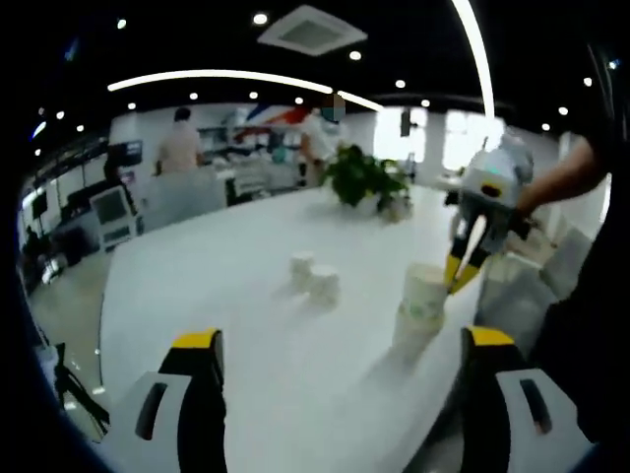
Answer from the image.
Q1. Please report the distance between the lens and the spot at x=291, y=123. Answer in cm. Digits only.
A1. 517.1

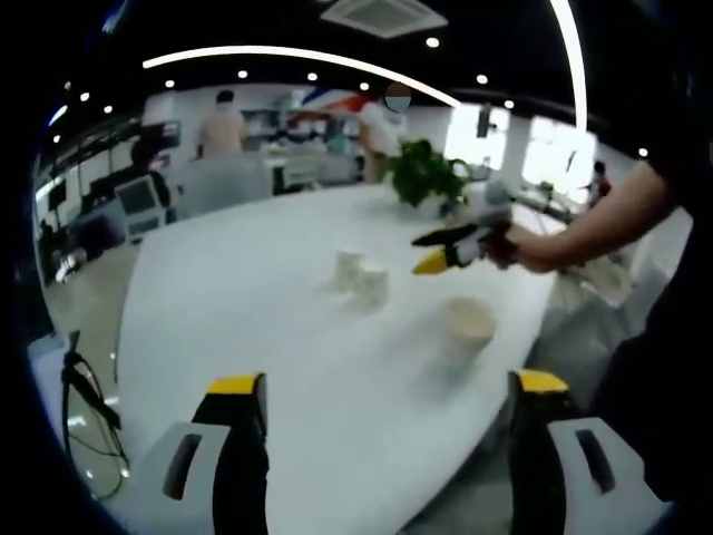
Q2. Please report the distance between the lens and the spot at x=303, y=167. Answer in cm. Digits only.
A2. 259.3

